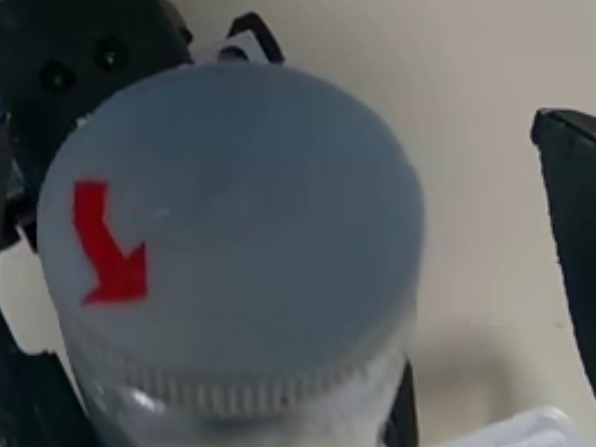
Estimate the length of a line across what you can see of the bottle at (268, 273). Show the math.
True span ≈ 4.3 cm
Endpoints: (44, 273), (420, 273)
Span in the image = 420 - 44 = 376 px
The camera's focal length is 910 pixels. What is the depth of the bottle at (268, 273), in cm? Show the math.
Distance from the camera = focal length · true span / span in the image = 910 · 4.3 / 376 = 10.4 cm
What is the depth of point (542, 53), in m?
0.353
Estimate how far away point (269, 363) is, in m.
0.097
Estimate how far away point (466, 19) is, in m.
0.361
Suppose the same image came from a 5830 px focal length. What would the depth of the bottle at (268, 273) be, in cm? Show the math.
Distance from the camera = focal length · true span / span in the image = 5830 · 4.3 / 376 = 66.7 cm
